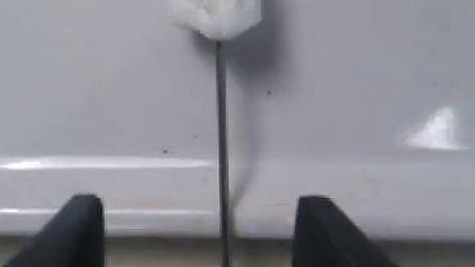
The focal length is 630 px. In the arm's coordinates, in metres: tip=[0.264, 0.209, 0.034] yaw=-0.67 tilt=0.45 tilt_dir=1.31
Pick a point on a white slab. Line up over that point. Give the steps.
White slab: pixel (423, 81)
Spot straight below the gripper: (228, 208)
Offset right in the image ~ 0.049 m
Offset up in the image ~ 0.034 m
Image right, in the arm's axes = (cos(yaw), sin(yaw)) = (cos(-0.67), sin(-0.67)) = (0.784, -0.621)
Image up, in the arm's axes = (-sin(yaw), cos(yaw)) = (0.621, 0.784)
Move = offset right * image right + offset up * image up = 0.049 * (0.784, -0.621) + 0.034 * (0.621, 0.784) = (0.060, -0.004) m
Goal = tip + move = (0.264, 0.209) + (0.060, -0.004) = (0.324, 0.205) m
Length of the move = sqrt(0.060**2 + (-0.004)**2) = 0.060 m
Lined up before the move (within 0.02 m)? 0.060 >= 0.02, so no
